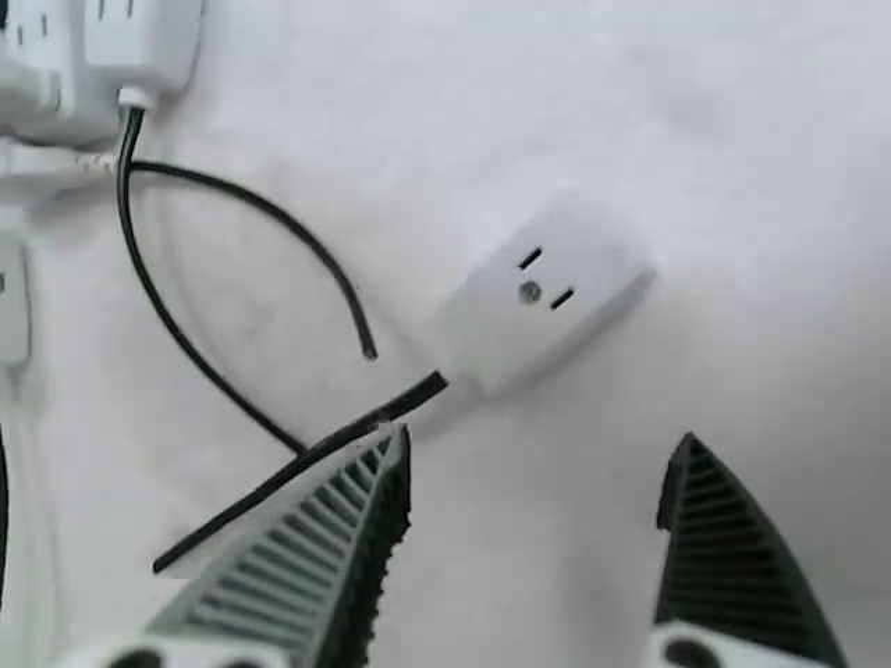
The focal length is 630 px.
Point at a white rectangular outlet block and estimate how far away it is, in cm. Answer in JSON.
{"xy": [571, 270], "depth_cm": 14.7}
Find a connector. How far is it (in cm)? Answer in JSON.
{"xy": [35, 173], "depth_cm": 17.4}
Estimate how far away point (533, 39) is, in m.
0.151
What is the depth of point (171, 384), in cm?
19.2
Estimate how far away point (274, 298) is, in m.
0.178
